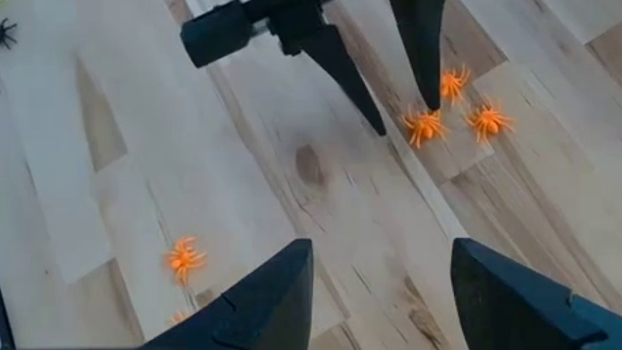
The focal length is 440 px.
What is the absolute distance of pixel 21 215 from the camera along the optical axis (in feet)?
1.198

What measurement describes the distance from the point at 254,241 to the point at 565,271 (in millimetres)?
196

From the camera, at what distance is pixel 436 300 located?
26.3 cm

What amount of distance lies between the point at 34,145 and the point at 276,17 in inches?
10.66

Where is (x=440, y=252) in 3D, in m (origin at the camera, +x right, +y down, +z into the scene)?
(0.081, 0.048, 0.270)

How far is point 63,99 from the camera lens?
387 millimetres

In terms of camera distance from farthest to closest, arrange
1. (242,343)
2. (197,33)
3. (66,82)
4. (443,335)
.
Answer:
(66,82), (443,335), (197,33), (242,343)

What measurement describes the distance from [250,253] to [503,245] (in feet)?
0.537

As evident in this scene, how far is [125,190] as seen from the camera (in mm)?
345

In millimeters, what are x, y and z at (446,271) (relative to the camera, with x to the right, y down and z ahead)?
(83, 59, 266)

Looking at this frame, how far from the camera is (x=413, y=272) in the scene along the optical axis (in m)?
0.271

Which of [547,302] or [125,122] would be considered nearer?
[547,302]

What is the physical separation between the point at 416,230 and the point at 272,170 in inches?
4.26

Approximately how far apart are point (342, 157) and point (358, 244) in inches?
2.37

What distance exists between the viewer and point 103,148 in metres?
0.361

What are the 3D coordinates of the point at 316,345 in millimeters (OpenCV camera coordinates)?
(4, 106, 276)

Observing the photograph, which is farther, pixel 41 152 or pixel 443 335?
pixel 41 152

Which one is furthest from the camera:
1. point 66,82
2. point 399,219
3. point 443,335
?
point 66,82

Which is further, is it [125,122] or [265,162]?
[125,122]

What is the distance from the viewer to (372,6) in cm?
33.0

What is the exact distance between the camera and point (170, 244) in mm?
323

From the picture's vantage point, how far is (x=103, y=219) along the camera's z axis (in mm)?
344

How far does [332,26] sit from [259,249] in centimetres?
15.6
